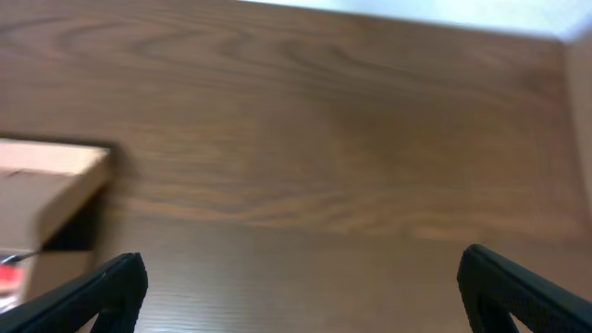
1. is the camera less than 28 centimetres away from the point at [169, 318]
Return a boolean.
False
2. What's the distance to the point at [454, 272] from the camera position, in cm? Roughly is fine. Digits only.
9
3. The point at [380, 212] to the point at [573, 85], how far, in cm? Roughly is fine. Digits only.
40
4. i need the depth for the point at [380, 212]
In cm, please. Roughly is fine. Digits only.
42
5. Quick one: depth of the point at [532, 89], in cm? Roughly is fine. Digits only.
49
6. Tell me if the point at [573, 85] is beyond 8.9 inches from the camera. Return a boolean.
True
